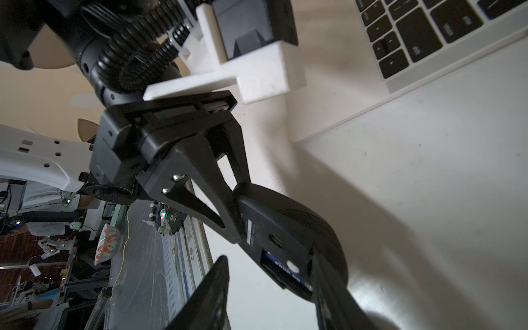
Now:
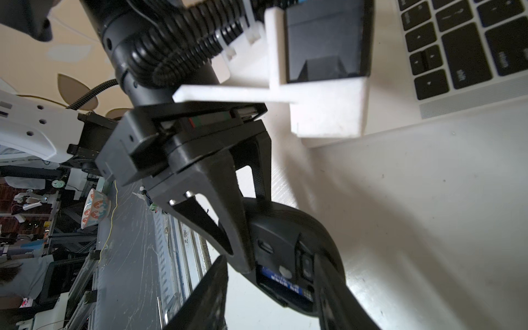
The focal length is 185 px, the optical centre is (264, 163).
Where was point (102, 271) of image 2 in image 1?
[113, 309]
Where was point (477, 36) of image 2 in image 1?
[424, 16]
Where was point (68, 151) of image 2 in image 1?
[80, 178]
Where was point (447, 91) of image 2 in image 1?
[407, 66]
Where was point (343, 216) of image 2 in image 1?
[333, 198]
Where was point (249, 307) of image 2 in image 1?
[254, 312]
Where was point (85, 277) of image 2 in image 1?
[97, 319]
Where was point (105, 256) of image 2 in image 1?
[117, 292]
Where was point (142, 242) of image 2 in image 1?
[151, 268]
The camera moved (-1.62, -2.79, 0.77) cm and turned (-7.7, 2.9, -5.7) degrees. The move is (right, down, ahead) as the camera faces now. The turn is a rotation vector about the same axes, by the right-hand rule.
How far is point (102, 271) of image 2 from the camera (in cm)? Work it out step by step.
Same point in image 1: (113, 309)
Lens distortion: small, but non-square pixels can throw off triangulation
Depth ≈ 56.1 cm
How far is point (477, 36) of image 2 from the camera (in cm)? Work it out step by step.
Same point in image 1: (424, 16)
Lens distortion: small, but non-square pixels can throw off triangulation
Depth ≈ 11.4 cm
